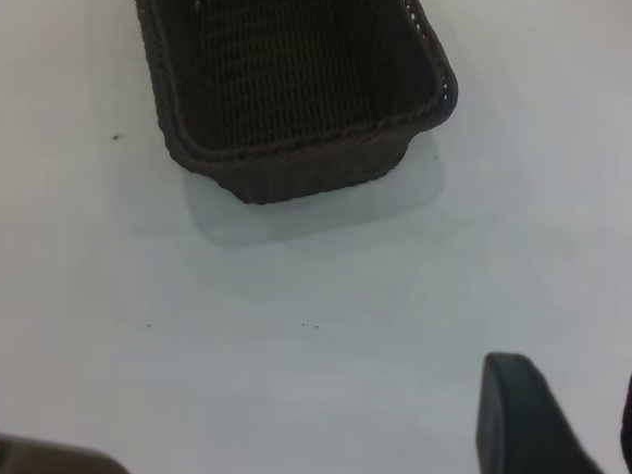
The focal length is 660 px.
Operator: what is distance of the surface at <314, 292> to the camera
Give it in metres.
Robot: Roughly 0.479 m.
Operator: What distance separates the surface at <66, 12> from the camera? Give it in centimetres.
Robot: I'd estimate 62.9 cm.
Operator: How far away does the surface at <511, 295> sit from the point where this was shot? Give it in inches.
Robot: 18.9 in from the camera.
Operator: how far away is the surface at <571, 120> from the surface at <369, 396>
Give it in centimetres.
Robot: Close to 30.2 cm.
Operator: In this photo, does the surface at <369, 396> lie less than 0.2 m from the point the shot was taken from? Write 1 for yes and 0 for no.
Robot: 0
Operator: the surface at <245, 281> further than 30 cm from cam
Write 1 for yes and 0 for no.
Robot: 1
